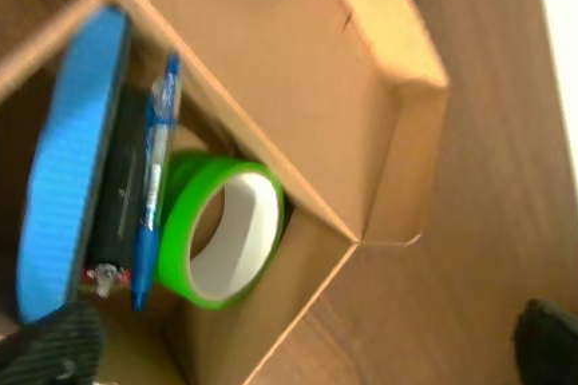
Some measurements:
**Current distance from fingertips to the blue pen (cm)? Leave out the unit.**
13.8

